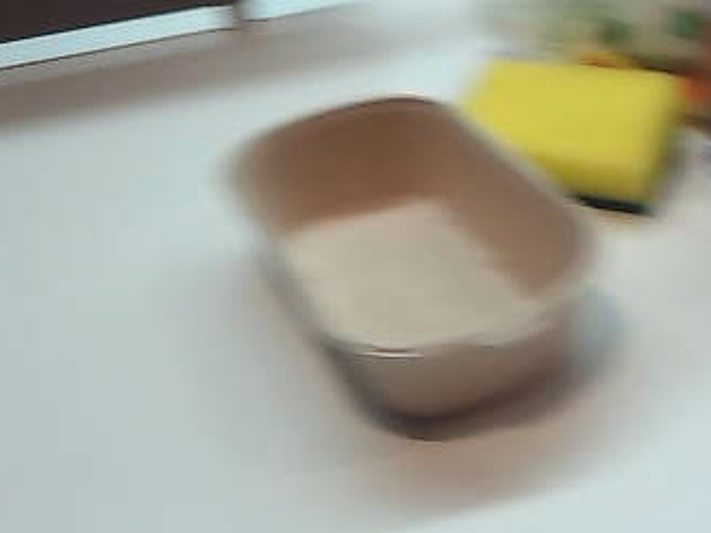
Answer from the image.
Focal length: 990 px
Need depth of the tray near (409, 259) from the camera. 43.9 centimeters
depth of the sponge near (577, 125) 44.5 centimeters
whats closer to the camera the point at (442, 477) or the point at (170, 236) the point at (442, 477)
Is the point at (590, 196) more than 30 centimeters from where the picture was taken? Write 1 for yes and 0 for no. 1
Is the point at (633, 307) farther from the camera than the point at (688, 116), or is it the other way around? the point at (688, 116)
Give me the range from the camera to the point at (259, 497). 34.0 centimeters
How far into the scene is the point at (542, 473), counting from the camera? 32.5 centimeters
